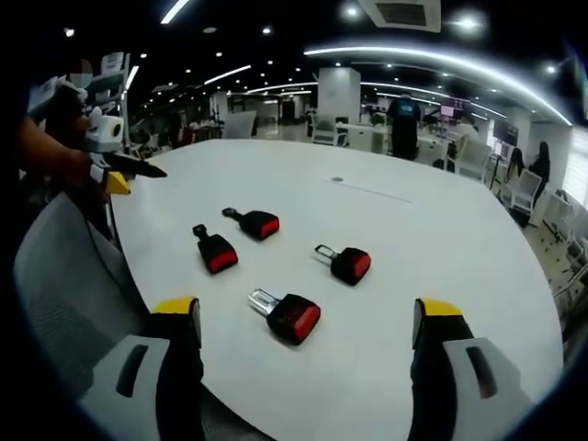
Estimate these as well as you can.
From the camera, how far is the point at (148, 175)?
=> Somewhere near 11.0 in.
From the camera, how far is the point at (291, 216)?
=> Somewhere near 16.9 in.
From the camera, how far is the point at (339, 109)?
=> Somewhere near 183.6 in.
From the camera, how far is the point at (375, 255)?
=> Somewhere near 12.3 in.
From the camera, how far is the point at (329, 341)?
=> Somewhere near 7.4 in.
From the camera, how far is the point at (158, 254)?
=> Somewhere near 12.1 in.
